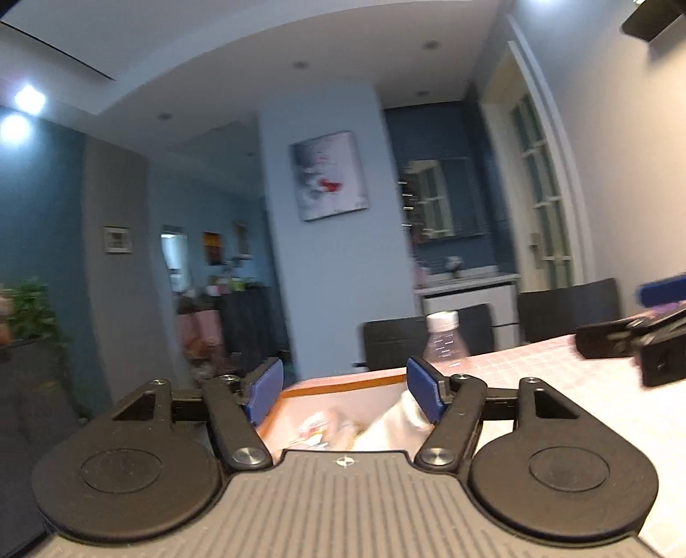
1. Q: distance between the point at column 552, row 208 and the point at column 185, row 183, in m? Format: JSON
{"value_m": 3.11}
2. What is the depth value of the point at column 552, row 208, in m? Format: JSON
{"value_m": 1.52}
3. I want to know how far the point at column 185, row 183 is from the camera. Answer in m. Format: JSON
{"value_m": 2.80}
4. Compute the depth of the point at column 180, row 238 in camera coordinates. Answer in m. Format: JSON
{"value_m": 2.71}
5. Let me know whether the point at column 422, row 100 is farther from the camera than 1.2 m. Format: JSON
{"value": true}
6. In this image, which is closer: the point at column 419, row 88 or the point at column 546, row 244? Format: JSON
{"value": "point at column 546, row 244"}
